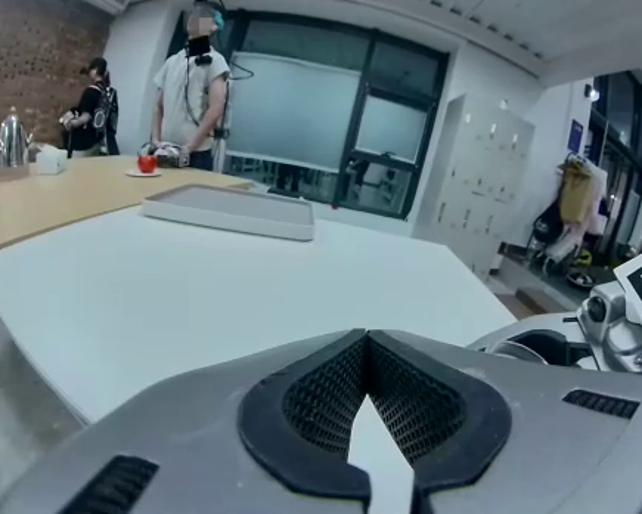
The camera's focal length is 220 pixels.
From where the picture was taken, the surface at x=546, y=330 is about 11cm away.
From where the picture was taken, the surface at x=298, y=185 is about 264cm away.
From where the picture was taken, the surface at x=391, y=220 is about 259cm away.
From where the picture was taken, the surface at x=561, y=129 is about 159cm away.
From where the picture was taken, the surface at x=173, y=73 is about 96cm away.
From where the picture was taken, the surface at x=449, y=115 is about 168cm away.
